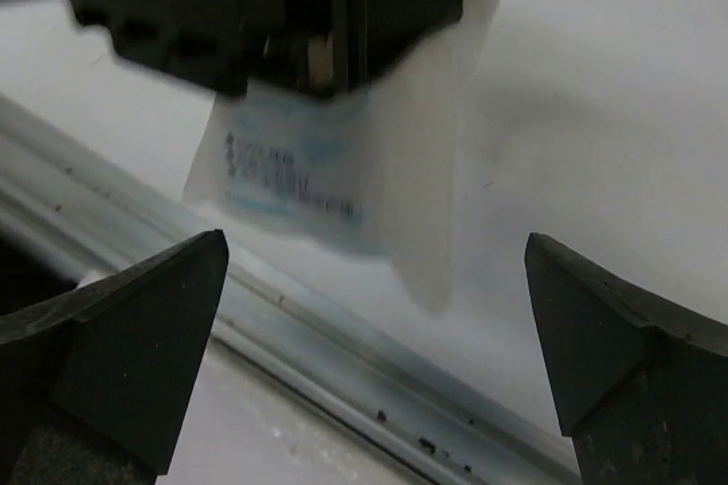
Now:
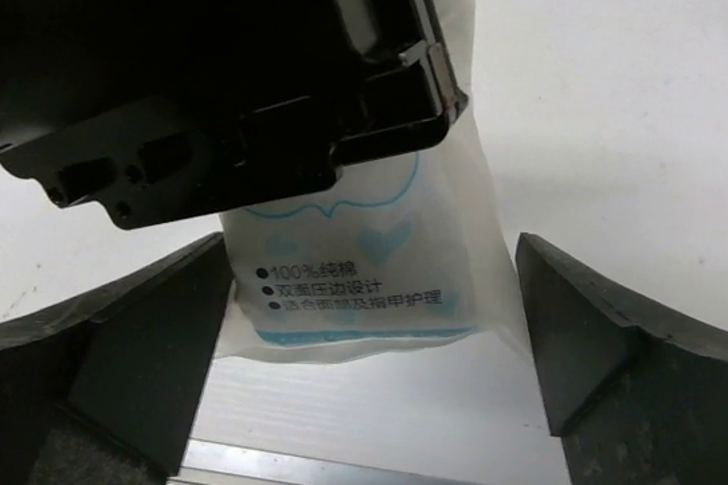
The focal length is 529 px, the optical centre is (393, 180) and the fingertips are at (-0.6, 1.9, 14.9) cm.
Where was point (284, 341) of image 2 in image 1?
[234, 200]
